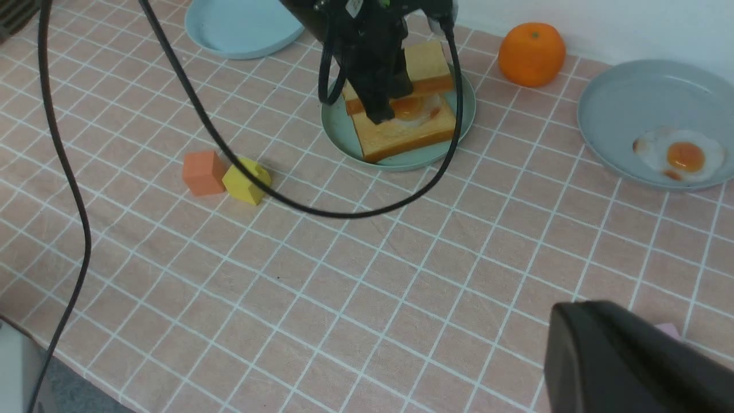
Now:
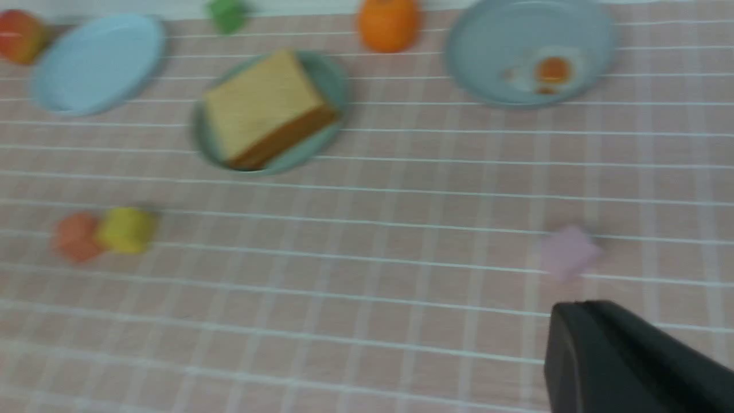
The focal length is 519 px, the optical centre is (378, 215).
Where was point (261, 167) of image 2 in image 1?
[377, 162]
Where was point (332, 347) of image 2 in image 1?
[402, 353]
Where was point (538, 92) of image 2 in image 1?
[663, 173]
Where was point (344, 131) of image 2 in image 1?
[464, 151]
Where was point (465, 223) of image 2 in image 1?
[556, 279]
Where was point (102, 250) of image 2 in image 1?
[220, 192]
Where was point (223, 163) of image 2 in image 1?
[346, 149]
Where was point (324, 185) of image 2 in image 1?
[432, 198]
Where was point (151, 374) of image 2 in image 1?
[238, 319]
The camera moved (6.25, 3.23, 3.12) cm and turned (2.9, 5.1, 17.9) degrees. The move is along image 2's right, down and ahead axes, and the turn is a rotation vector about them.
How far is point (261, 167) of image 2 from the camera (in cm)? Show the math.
In image 1: (377, 162)
Lens distortion: small
With the camera's turn undone = (377, 162) rotated by (-2.9, -5.1, -17.9) degrees = (319, 198)
Parallax in x = 319 - 261 = 58 px
Pixels from centre = 319 - 378 = -59 px
Depth = (focal length * move right - pixels from centre * move ahead) / parallax = (519 * 6.25 - (-59) * 3.12) / 58 = (3243.75 - (-184.08)) / 58 = 3427.83 / 58 = 59.1 cm
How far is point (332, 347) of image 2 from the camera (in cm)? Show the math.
In image 1: (402, 353)
Lens distortion: small
With the camera's turn undone = (402, 353) rotated by (-2.9, -5.1, -17.9) degrees = (402, 373)
Parallax in x = 402 - 332 = 70 px
Pixels from centre = 402 - 378 = 24 px
Depth = (focal length * move right - pixels from centre * move ahead) / parallax = (519 * 6.25 - 24 * 3.12) / 70 = (3243.75 - 74.88) / 70 = 3168.87 / 70 = 45.3 cm
